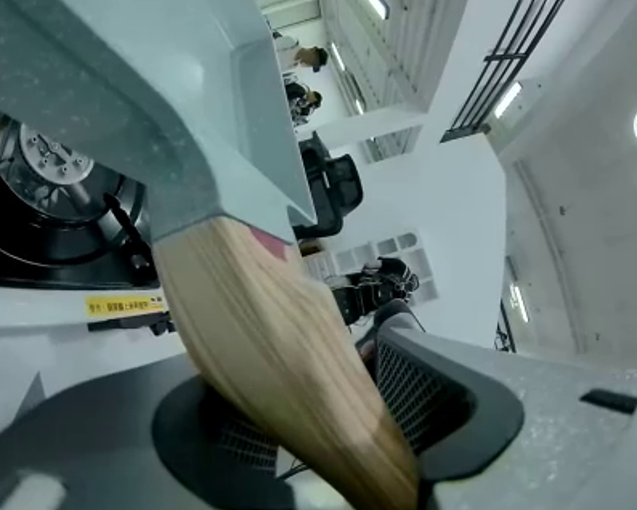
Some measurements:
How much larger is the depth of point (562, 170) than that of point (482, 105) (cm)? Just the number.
66
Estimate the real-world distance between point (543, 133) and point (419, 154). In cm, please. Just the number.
313
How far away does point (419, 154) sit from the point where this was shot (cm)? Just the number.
322
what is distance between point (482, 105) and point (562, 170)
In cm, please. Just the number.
263
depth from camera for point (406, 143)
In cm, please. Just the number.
334
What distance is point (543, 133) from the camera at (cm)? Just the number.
330
